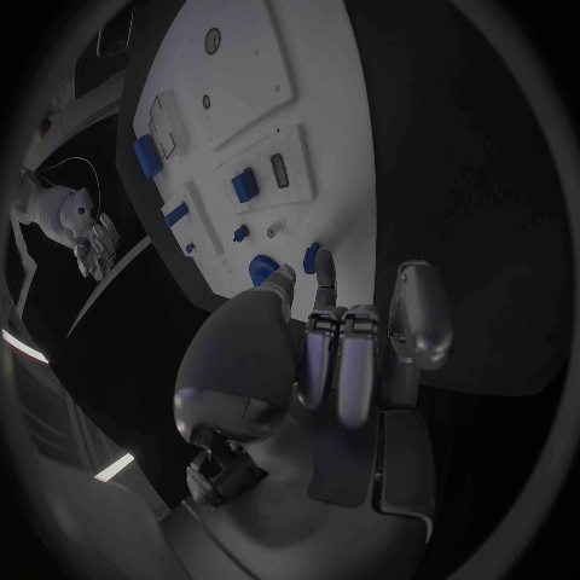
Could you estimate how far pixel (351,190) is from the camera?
about 11.6cm

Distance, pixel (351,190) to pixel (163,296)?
about 169.5cm

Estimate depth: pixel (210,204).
about 20.8cm

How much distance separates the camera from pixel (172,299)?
about 132.0cm

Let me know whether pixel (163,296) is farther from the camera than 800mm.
yes

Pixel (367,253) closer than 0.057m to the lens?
no

